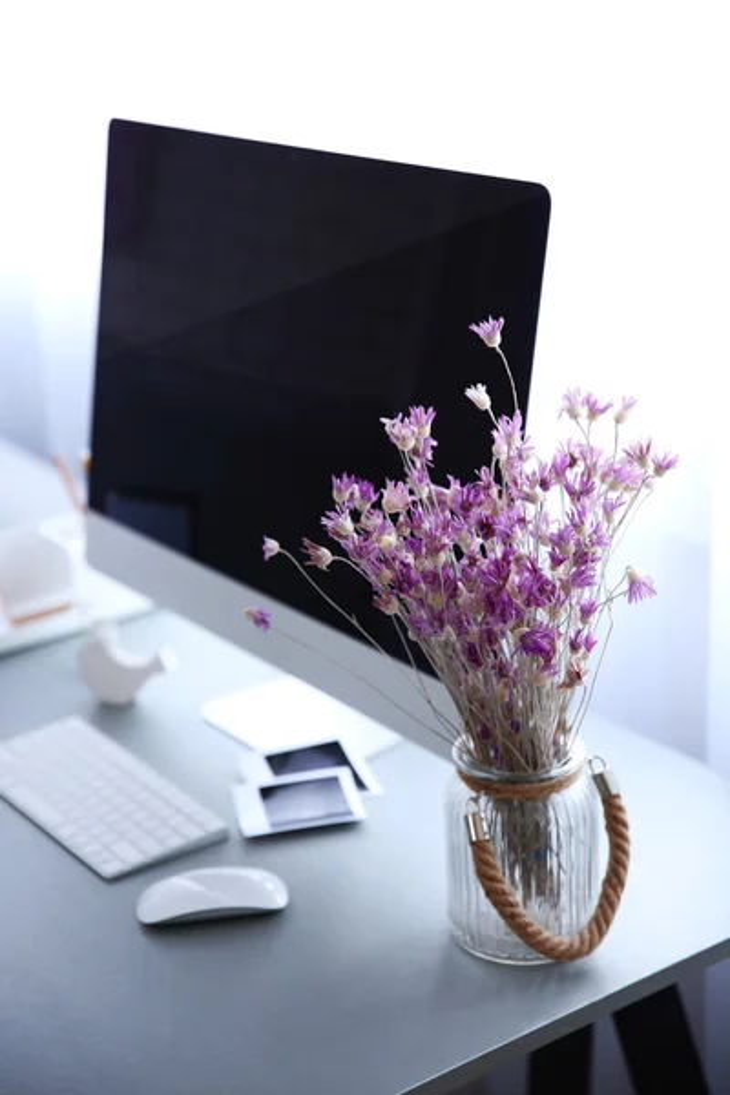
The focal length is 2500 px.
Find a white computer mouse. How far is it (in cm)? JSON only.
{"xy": [212, 895], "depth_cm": 177.1}
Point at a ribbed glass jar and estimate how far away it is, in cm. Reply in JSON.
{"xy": [524, 858], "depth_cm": 169.1}
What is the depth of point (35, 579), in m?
2.266
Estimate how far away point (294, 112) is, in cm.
235.0
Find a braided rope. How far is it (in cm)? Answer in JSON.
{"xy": [513, 904], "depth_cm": 166.5}
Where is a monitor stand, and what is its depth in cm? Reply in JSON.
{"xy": [294, 718], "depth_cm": 208.3}
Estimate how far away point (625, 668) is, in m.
2.178
